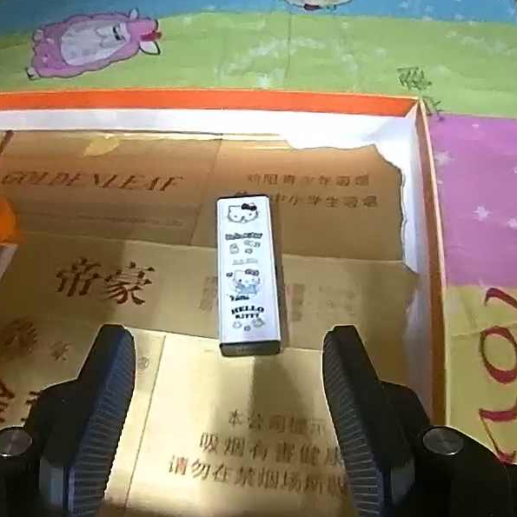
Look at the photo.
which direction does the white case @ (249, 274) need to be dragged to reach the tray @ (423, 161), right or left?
Right.

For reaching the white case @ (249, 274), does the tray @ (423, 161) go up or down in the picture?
Down.

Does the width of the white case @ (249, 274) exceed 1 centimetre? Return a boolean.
True

